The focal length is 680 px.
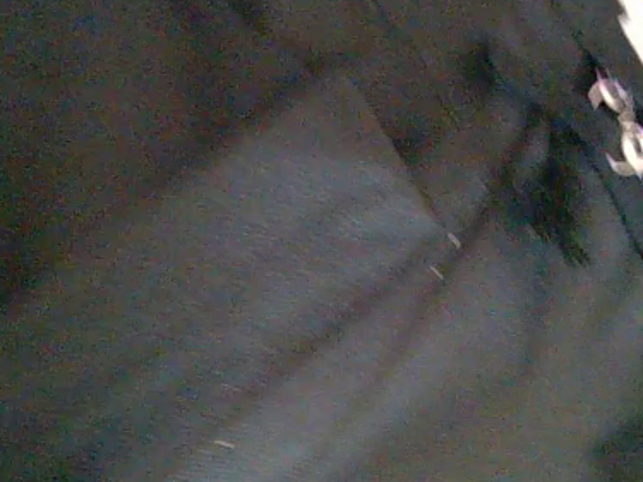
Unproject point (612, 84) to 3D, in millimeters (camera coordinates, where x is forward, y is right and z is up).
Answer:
(192, 80, 42)

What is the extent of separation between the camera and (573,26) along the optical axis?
0.195 metres

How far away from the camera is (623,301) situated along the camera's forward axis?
201 mm

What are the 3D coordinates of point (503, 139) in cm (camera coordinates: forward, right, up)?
(19.1, 5.0, 2.7)

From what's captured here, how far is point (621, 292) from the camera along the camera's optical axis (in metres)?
0.201

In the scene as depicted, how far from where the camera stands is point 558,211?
194 mm

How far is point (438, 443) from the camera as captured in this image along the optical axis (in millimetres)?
180

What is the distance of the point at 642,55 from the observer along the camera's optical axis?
0.929ft

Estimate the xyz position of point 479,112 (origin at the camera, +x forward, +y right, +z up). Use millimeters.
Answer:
(190, 43, 35)

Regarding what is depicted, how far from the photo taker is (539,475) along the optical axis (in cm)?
19.2

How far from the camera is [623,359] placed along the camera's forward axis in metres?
0.199

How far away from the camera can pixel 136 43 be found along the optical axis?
15.2cm
